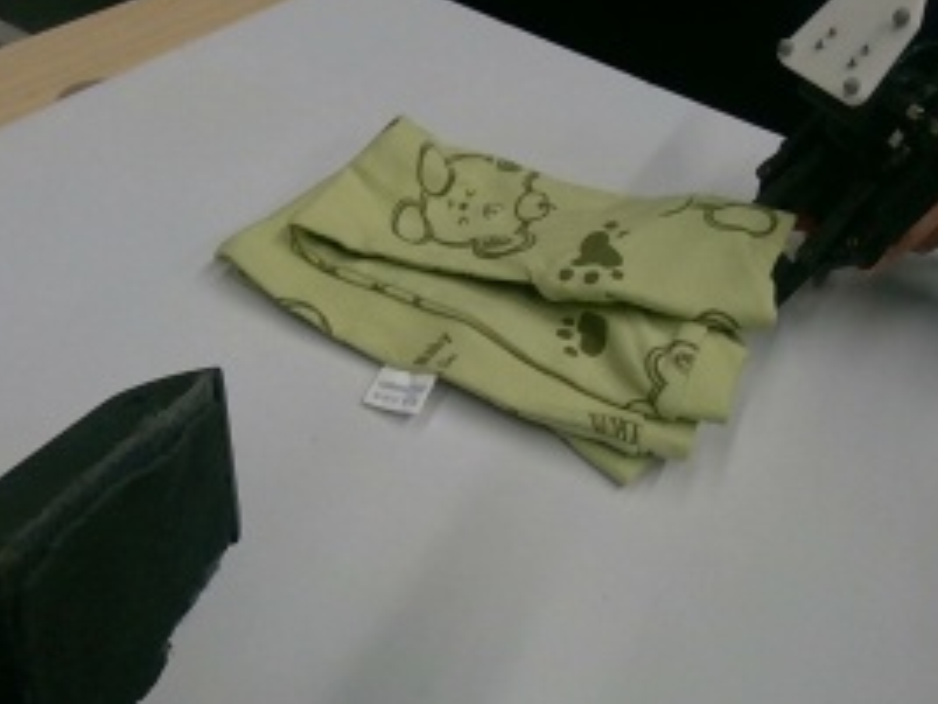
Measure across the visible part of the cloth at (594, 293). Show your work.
Real size ≈ 21.4 cm
Edge pixels: (346, 167), (740, 367)
Size in pixels = √((740 − 346)² + (367 − 167)²) = 442 px
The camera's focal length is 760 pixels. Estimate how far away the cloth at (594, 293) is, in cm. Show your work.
Distance = focal length × real size / size in pixels = 760 × 21.4 / 442 = 36.8 cm
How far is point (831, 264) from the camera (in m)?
0.36
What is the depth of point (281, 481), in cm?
28.2
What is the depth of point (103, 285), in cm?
32.9
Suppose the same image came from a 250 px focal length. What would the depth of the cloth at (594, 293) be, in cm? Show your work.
Distance = focal length × real size / size in pixels = 250 × 21.4 / 442 = 12.1 cm
